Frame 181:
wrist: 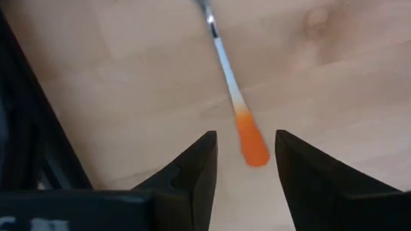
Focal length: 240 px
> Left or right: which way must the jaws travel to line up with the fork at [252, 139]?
Right
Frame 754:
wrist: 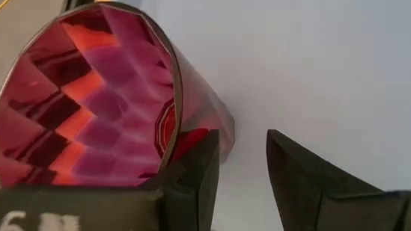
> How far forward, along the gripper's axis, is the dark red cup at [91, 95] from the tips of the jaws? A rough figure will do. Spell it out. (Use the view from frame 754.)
One inch
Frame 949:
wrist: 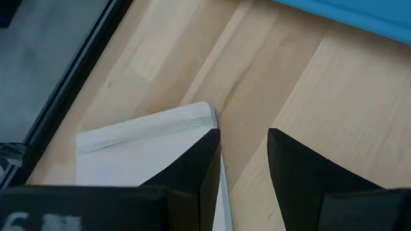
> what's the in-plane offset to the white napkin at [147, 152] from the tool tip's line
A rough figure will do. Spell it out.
Three inches left; three inches down
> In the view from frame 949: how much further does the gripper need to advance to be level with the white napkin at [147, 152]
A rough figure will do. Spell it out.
Five inches
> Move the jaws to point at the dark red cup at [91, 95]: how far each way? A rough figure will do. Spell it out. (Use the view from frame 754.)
Three inches left; one inch up
